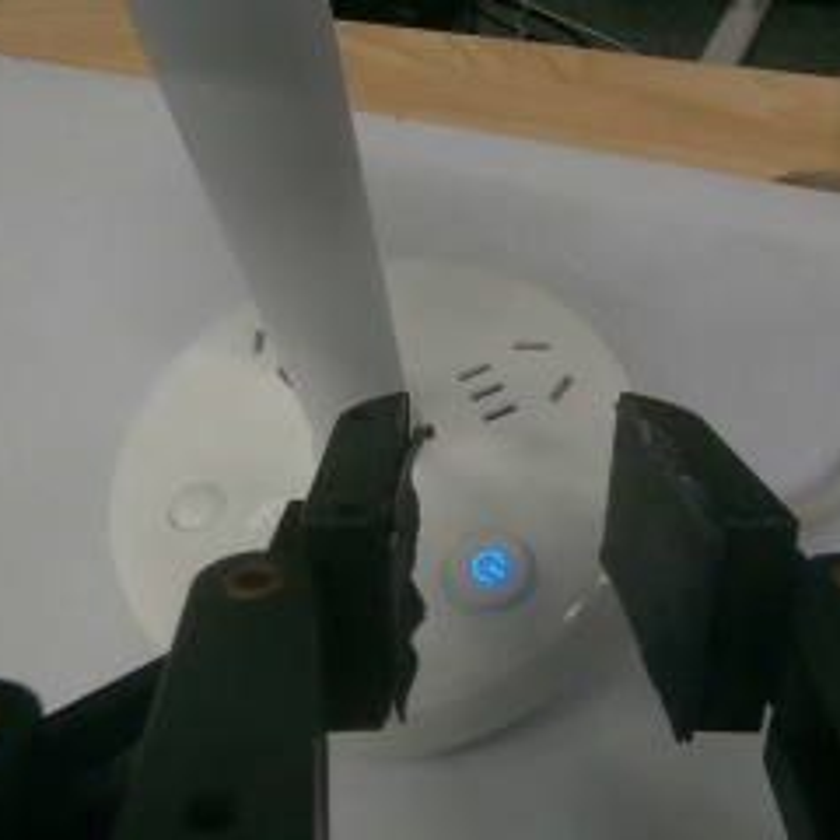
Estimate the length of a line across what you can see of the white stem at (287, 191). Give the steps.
True size ≈ 2.2 cm
Edges: (219, 220), (358, 161)
Size in pixels = sqrt((358 - 219)^2 + (220 - 161)^2) = 151 px
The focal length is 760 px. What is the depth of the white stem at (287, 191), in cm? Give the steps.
Depth = focal length * true size / size in pixels = 760 * 2.2 / 151 = 11.1 cm
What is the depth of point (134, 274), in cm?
24.9
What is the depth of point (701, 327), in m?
0.210
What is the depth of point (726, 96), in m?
0.303
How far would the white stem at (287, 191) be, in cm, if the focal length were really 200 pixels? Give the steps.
Depth = focal length * true size / size in pixels = 200 * 2.2 / 151 = 2.9 cm
